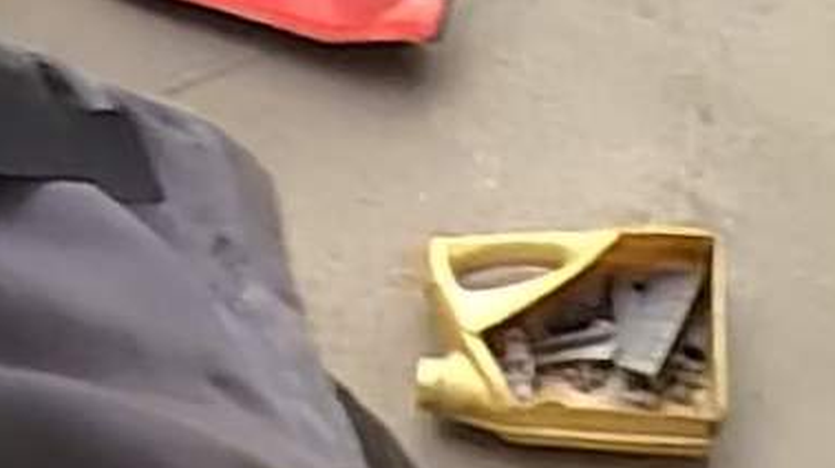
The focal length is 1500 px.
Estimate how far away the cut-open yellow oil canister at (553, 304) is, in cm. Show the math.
Edge pixels: (414, 371), (729, 369)
True size: about 30.6 cm
Size in the image = sqrt((729 - 414)^2 + (371 - 369)^2) = 315 px
Depth = focal length * true size / size in the image = 1500 * 30.6 / 315 = 145.7 cm
